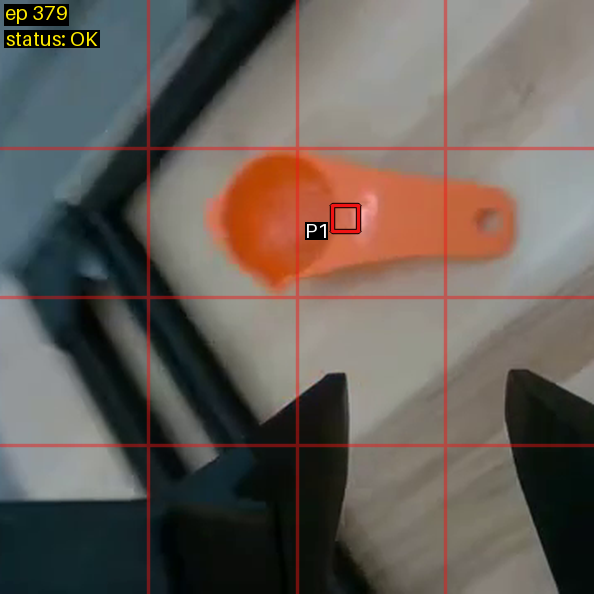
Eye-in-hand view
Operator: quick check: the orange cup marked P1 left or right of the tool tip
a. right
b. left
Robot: b
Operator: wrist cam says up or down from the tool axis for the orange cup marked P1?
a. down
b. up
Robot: b
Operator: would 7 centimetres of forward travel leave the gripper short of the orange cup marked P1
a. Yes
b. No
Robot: a
